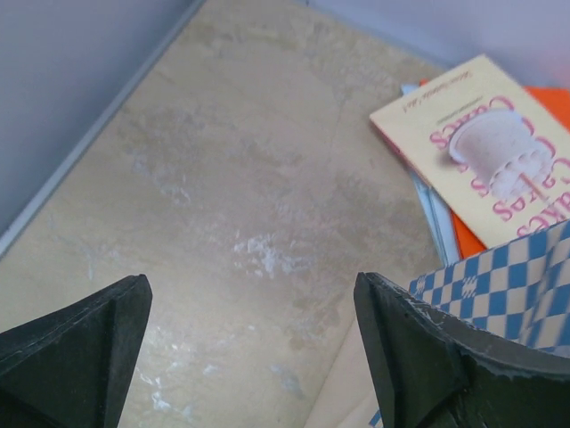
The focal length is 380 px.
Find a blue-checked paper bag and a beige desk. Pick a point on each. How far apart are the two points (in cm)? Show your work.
Blue-checked paper bag: pixel (550, 277), depth ~ 13.9 cm
Beige desk: pixel (229, 178), depth ~ 41.1 cm
Offset in the image plane ~ 16.3 cm
Depth offset = 41.1 - 13.9 = 27.2 cm
Total distance = sqrt(offset in the image plane**2 + depth offset**2) = sqrt(16.3**2 + 27.2**2) = 31.7 cm
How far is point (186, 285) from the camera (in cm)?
36.3
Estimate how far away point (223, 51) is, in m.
0.475
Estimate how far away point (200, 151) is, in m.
0.419
